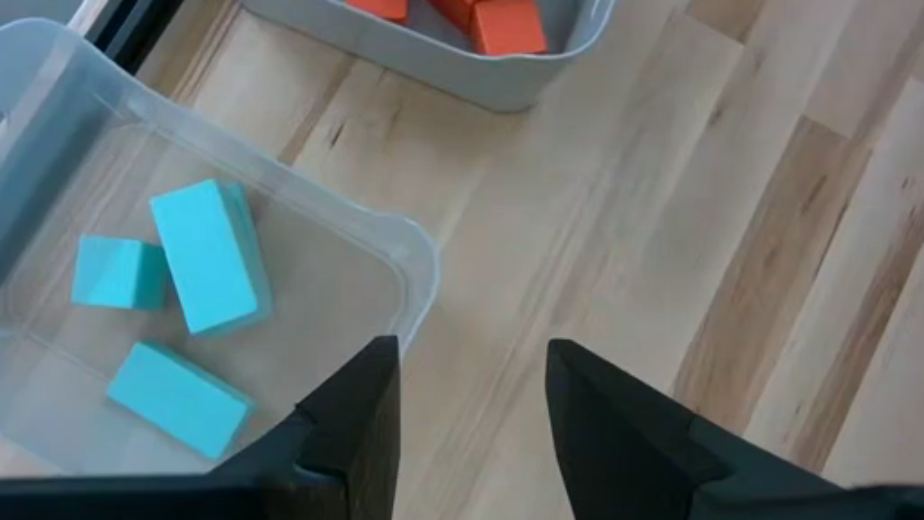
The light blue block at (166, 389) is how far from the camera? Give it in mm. Maybe 265mm.
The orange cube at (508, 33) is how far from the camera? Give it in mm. Maybe 277mm.
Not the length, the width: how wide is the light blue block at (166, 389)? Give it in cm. I'd say 3.2cm.
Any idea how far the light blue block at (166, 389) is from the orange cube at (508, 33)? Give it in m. Close to 0.229m.
